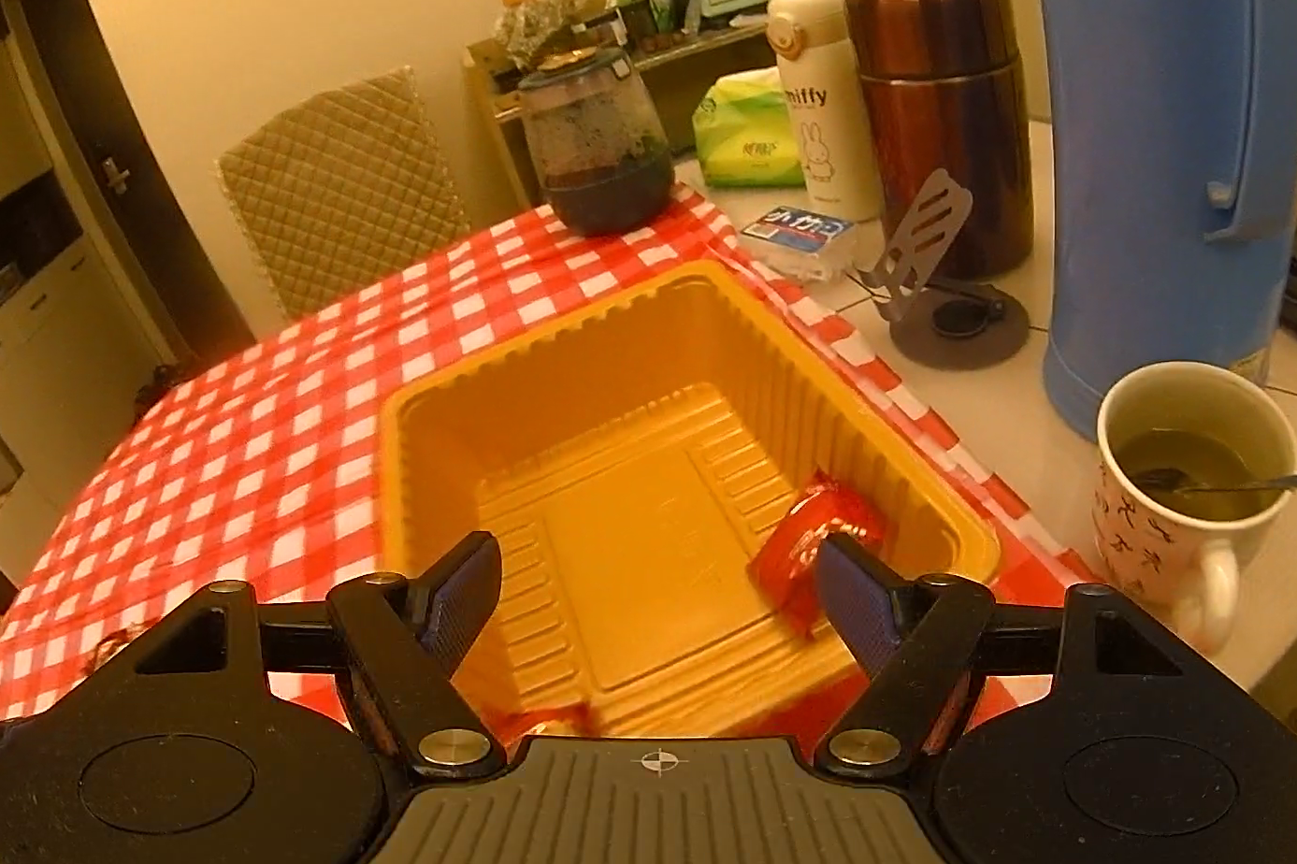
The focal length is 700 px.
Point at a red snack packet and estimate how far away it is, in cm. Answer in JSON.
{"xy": [782, 568], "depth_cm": 26.9}
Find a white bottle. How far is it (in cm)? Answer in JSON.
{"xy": [808, 36], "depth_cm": 45.7}
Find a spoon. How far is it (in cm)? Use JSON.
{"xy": [1187, 488], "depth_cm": 22.1}
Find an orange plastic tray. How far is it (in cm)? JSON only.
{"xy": [631, 446], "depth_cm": 40.2}
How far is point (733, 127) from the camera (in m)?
0.635
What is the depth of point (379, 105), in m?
1.160
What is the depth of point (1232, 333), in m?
0.225
